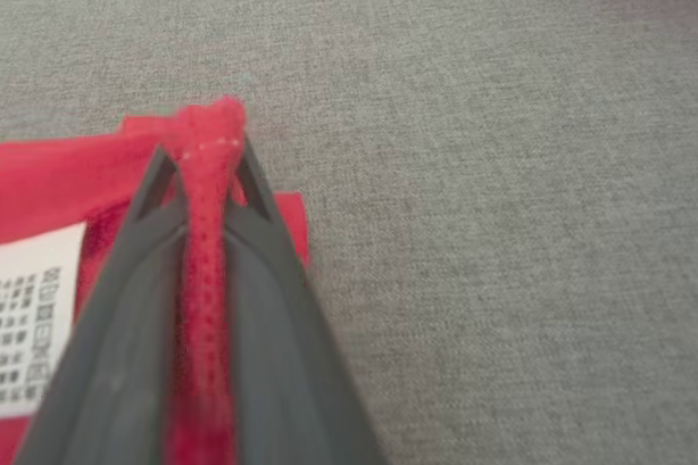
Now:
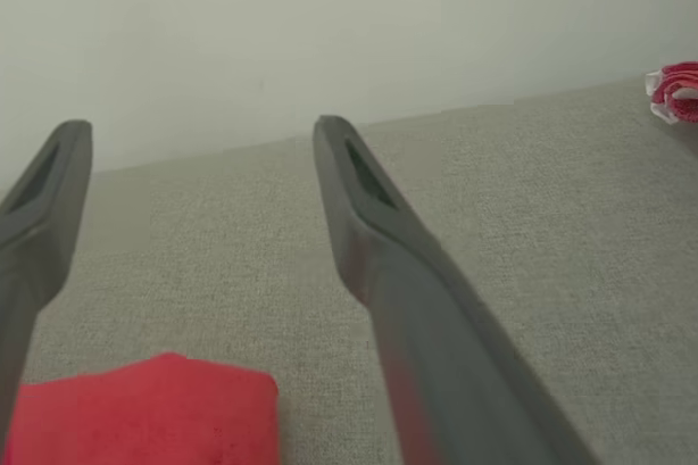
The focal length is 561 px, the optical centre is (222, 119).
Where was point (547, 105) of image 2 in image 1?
out of view
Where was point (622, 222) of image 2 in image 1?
out of view
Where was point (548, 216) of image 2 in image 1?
out of view
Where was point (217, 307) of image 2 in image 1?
out of view
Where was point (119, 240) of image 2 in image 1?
out of view
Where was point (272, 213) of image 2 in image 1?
out of view
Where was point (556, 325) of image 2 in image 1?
[298, 77]
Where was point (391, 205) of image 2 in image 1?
on the gripper
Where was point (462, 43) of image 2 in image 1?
out of view
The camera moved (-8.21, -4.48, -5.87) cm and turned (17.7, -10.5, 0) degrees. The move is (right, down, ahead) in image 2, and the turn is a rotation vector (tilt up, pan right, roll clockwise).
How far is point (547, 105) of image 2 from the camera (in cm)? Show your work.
Match in image 1: out of view, so can't triangulate
Depth: about 39.6 cm
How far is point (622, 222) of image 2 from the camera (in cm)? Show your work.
Match in image 1: out of view, so can't triangulate
Depth: about 27.2 cm
